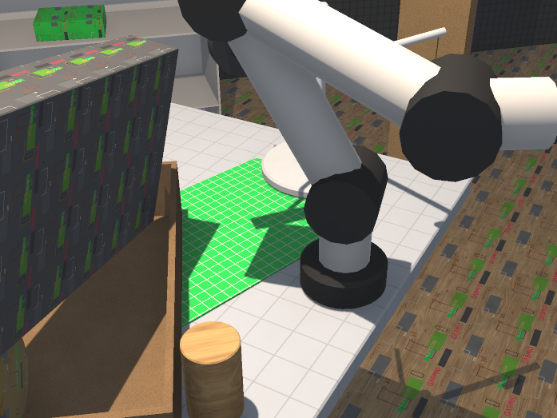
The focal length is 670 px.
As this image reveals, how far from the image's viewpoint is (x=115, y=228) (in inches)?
25.99

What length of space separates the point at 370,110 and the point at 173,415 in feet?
8.352

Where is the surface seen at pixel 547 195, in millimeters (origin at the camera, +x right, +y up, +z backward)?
(932, 47, -2318)

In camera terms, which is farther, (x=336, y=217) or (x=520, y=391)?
(x=520, y=391)

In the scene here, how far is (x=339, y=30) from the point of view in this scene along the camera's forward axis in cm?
51.8

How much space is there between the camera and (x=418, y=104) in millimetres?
463

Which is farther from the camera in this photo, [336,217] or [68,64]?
[336,217]

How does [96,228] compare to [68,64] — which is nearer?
[68,64]

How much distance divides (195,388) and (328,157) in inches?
9.34

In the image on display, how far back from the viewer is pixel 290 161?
0.926m

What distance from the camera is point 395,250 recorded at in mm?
778

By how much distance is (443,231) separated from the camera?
0.844 metres

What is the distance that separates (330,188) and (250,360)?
178 mm

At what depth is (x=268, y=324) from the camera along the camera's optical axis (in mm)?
676

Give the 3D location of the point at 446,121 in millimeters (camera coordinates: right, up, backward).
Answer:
(116, 61, -464)

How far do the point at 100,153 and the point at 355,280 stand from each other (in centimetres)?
27.7

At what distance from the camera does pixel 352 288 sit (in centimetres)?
67.4
